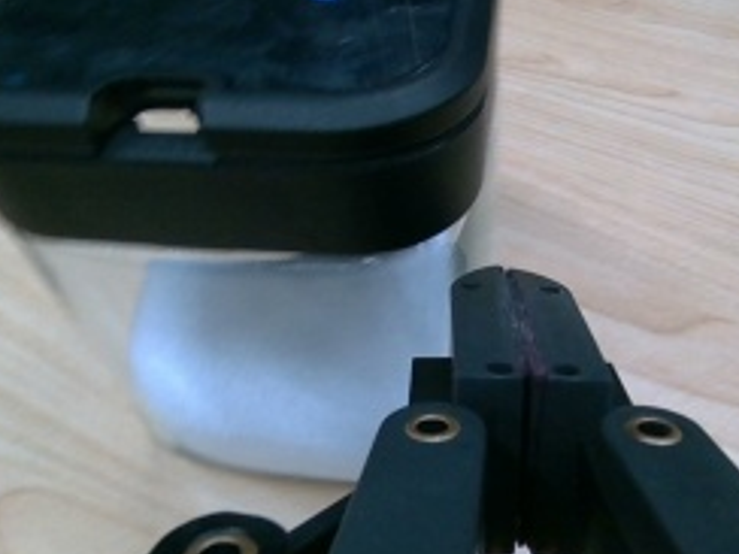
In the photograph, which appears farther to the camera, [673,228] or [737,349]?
[673,228]

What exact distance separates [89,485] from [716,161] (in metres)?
0.195

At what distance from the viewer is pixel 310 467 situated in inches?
5.28

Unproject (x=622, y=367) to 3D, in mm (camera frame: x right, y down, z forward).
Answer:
(60, 21, 149)

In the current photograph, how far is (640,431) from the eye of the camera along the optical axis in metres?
0.070

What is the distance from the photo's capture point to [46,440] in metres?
0.155

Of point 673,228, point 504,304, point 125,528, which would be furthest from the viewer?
point 673,228

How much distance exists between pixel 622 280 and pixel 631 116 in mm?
80

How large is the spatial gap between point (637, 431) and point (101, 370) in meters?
0.137

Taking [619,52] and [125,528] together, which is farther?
[619,52]

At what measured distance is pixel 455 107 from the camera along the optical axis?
0.262ft

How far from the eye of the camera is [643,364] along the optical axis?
5.85 inches

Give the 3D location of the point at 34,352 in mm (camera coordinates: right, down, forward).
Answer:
(-82, 19, 174)

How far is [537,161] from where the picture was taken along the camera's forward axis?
20.8 centimetres

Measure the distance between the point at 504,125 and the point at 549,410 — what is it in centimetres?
16.5

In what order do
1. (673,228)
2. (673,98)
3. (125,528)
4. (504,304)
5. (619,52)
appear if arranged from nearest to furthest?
(504,304) → (125,528) → (673,228) → (673,98) → (619,52)

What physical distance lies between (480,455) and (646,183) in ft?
0.509

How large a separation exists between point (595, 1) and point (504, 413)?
265 mm

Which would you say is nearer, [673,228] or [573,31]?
[673,228]

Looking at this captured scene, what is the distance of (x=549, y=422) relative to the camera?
75mm

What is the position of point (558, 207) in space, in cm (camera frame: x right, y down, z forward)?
(5.6, -2.1, 19.2)

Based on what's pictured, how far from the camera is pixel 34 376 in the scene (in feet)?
0.553

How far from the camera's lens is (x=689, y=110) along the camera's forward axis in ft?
0.722
